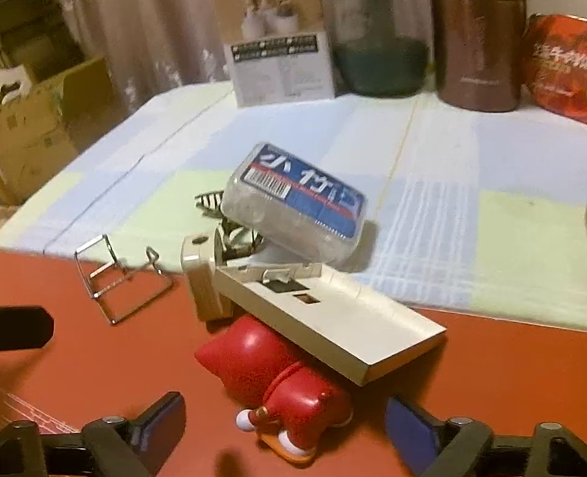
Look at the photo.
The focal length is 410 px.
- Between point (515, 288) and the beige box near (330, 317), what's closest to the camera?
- The beige box near (330, 317)
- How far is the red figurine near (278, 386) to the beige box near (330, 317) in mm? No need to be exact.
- Around 37 mm
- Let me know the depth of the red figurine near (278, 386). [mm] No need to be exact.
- Around 162 mm
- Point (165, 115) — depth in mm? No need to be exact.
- Around 578 mm
